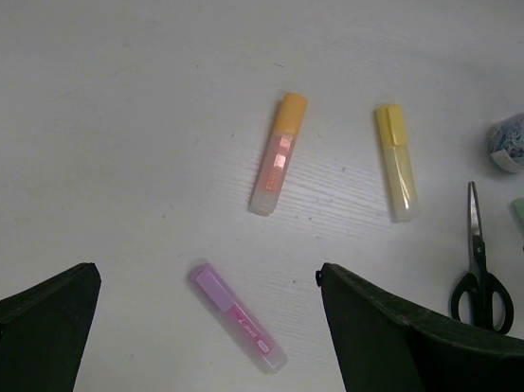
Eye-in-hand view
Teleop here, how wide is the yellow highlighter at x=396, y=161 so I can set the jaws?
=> 0.9 inches.
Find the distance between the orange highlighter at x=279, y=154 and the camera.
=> 13.7 inches.
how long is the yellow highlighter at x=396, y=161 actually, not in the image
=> 4.6 inches.
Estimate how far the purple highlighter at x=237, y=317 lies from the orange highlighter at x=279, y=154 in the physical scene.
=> 6.1 inches.
